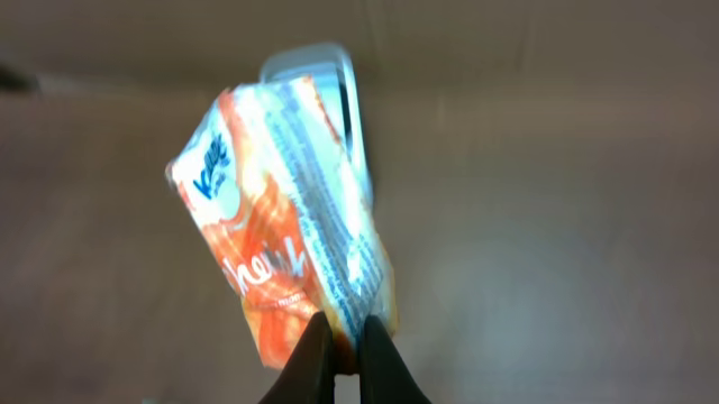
Operator: the depth at the spot at pixel [152, 275]?
Robot: The spot at pixel [152, 275] sits about 0.378 metres away.
Operator: What's the distance from my viewpoint to the spot at pixel [393, 52]?
Robot: 0.411 metres, roughly.
Operator: Compared with the spot at pixel [175, 260], is the spot at pixel [329, 70] farther from the camera? True or false?
Robot: false
Operator: I want to know how far the spot at pixel [329, 70] is from the spot at pixel [344, 29].
Robot: Around 0.103 metres.
